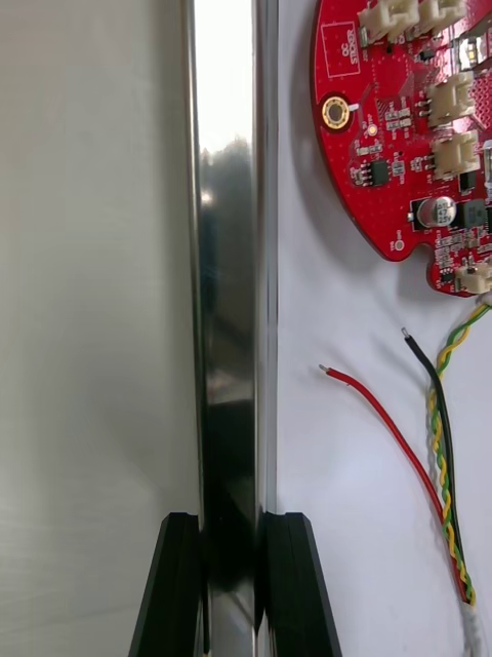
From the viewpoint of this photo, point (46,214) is 99 mm away.
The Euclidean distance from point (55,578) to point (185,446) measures 58 mm.
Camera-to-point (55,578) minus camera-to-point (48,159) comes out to 24 mm.
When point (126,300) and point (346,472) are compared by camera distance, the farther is point (346,472).
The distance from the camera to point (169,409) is 114 mm.
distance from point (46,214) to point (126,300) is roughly 28 mm
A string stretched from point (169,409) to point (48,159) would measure 71 mm.
